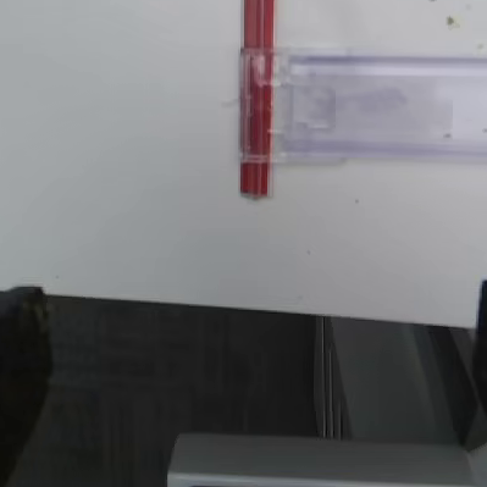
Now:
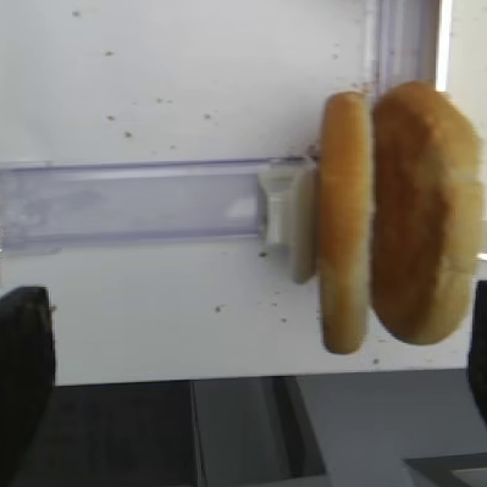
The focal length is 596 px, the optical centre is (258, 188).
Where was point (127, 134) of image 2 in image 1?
[449, 20]
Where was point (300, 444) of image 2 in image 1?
[476, 409]
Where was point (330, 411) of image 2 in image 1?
out of view
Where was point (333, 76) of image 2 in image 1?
out of view
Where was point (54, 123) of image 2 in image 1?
[364, 2]
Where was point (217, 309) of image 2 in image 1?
out of view
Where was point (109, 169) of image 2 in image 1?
[422, 64]
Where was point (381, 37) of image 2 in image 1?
out of view
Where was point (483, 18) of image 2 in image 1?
out of view
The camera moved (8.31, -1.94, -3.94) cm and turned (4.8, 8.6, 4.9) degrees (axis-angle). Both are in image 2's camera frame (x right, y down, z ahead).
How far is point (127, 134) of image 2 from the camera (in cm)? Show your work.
Same point in image 1: (449, 20)
Lens distortion: small
Without the rotation = (449, 20) rotated by (-4.8, -8.6, -4.9) degrees = (339, 66)
Shift in x = 339 - 127 = 212 px
Pixels from centre = 339 - 258 = 81 px
Depth = (focal length · move right - pixels from centre · move ahead) / shift = (596 · 8.31 - 81 · (-3.94)) / 212 = (4952.76 - (-319.14)) / 212 = 5271.9 / 212 = 24.9 cm
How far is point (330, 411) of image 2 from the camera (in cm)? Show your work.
Same point in image 1: out of view, so can't triangulate
Depth ≈ 53.4 cm
